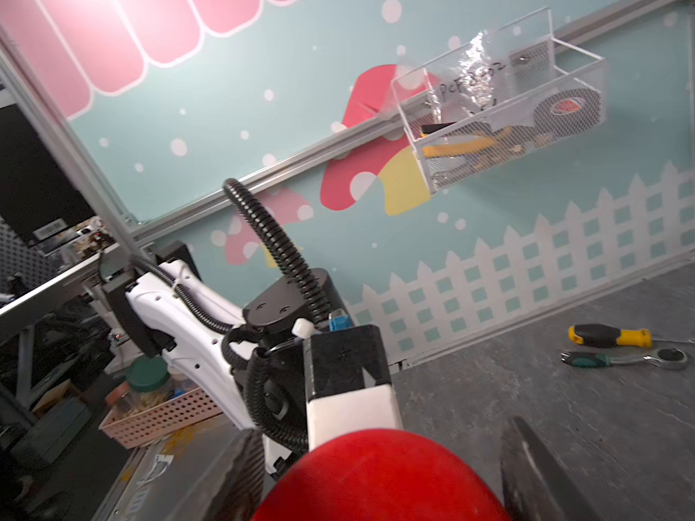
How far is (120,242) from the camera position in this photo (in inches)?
27.04

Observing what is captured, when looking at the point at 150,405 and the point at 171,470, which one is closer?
the point at 171,470

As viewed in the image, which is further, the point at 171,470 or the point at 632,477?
the point at 171,470

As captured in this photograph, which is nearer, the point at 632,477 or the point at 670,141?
the point at 632,477

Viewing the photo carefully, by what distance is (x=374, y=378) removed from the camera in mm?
125

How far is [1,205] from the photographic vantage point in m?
0.720

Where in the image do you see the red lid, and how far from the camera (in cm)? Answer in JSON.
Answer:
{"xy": [384, 514], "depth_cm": 7.7}

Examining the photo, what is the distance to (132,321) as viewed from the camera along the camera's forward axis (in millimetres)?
413

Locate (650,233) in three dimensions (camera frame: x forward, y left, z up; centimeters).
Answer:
(66.6, -60.1, 5.0)

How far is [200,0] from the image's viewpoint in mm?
549

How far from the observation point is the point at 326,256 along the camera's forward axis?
0.707 m

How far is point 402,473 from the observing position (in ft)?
0.272

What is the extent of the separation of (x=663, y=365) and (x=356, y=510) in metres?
0.597

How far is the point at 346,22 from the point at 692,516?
717mm

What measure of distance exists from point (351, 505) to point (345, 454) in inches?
0.42

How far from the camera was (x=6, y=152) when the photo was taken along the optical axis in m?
0.692

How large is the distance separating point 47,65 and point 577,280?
1.012 metres

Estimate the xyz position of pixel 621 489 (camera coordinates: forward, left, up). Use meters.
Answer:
(0.392, -0.315, -0.244)
